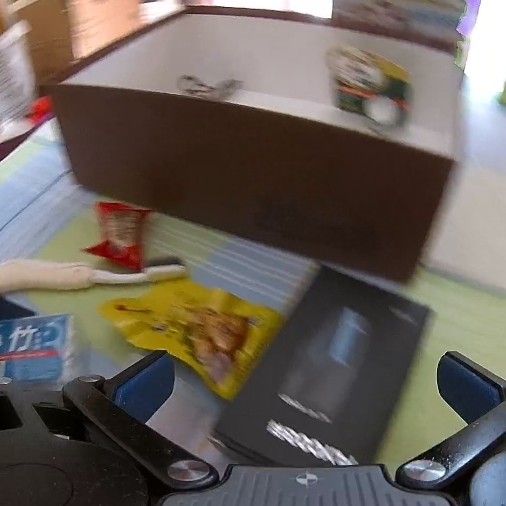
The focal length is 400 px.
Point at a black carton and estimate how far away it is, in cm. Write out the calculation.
Position in the image: (339, 365)
Edge pixels: (263, 353), (396, 408)
Apparent size = √((396 − 263)² + (408 − 353)²) = 144 px
Physical size ≈ 7.5 cm
Depth = focal length × physical size ÷ apparent size = 400 × 7.5 ÷ 144 = 20.8 cm
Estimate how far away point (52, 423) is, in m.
0.073
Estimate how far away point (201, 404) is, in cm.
22.9
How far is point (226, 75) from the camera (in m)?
0.486
